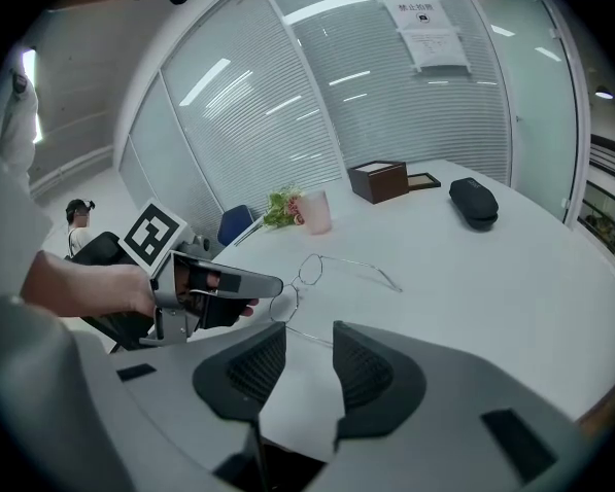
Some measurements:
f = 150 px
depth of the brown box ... 39.6 centimeters
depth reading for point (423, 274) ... 18.4 centimeters
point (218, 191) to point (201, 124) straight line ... 57.4 centimeters
